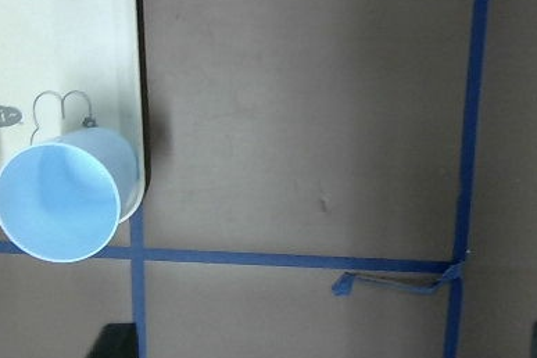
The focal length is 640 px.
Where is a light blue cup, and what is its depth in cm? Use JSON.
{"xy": [63, 190], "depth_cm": 42.7}
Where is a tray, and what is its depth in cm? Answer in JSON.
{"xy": [32, 17], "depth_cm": 44.0}
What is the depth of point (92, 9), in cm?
43.8
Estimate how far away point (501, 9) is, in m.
0.43
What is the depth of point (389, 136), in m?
0.46
